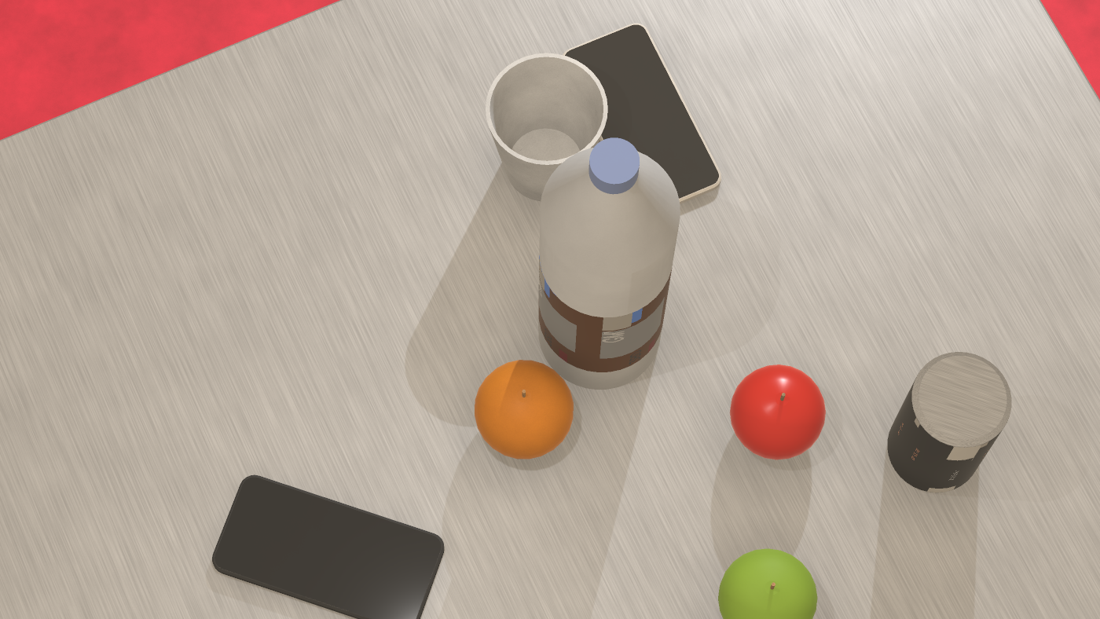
the phone at (327, 552) range from camera:
164 cm
depth to the bottle at (605, 264):
147 cm
measured depth of the can at (948, 422):
156 cm
sensor-to-spot at pixel (4, 380) distance:
169 cm
depth reading for the cup at (544, 117):
174 cm
the bottle at (605, 264) distance from the phone at (327, 552):
32 cm
camera depth of the spot at pixel (726, 287):
172 cm
measured depth of the spot at pixel (608, 289):
150 cm
